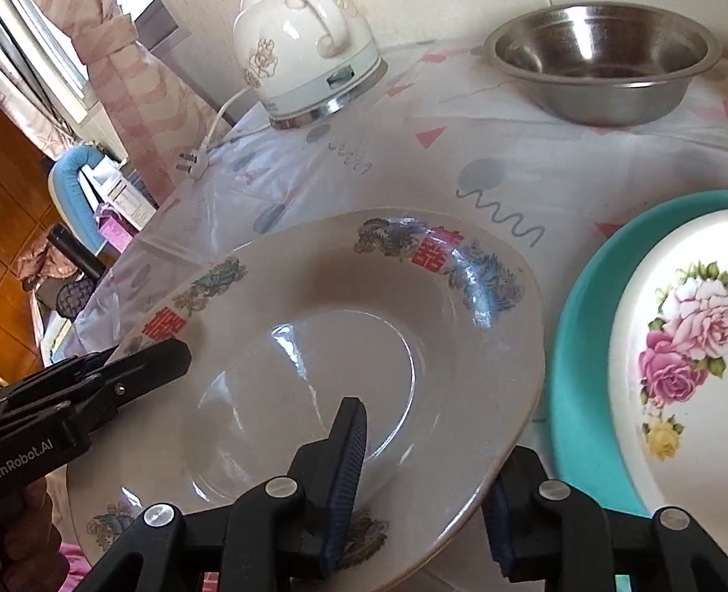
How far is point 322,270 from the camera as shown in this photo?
0.18m

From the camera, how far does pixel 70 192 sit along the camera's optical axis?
1.23 meters

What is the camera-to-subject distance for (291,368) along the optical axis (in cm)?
17.1

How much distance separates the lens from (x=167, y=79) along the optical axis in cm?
56.6

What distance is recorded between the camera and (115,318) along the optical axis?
37.0 cm

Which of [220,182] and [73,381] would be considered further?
[220,182]

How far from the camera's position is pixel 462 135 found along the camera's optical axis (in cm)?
28.0

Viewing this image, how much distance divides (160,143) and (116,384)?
547 mm

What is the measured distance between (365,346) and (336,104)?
33.4 cm

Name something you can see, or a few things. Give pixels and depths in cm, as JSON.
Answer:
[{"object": "dragon plate", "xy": [318, 369], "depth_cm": 16.4}, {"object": "steel bowl", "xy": [598, 62], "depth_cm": 25.8}, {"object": "teal plate", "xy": [580, 409], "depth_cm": 13.4}]

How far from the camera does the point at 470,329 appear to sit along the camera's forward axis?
0.409 feet

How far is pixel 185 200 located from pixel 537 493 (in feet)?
1.60

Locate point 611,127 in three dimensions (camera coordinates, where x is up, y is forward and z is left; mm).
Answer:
(113, 218, -159)

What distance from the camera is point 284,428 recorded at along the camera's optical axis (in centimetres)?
15.3

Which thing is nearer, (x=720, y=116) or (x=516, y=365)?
(x=516, y=365)

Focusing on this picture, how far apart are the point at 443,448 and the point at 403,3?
0.49 meters

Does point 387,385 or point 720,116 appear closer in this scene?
point 387,385

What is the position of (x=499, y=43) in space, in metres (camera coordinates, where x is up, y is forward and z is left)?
(0.192, 0.256, -0.096)
